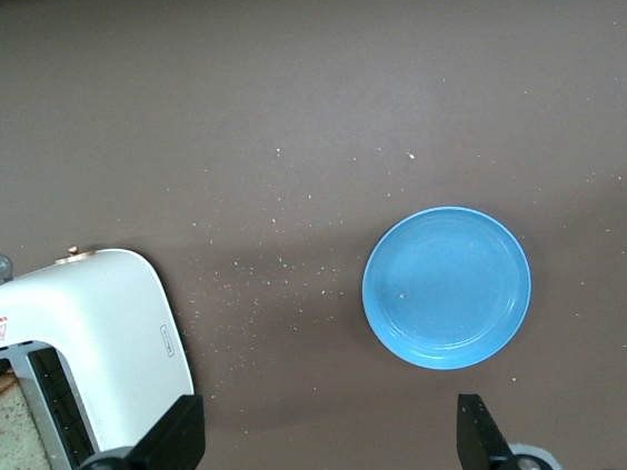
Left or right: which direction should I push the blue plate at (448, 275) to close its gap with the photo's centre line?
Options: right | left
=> left
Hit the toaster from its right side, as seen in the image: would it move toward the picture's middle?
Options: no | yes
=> no
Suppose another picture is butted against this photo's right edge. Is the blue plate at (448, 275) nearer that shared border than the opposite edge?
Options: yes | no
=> yes
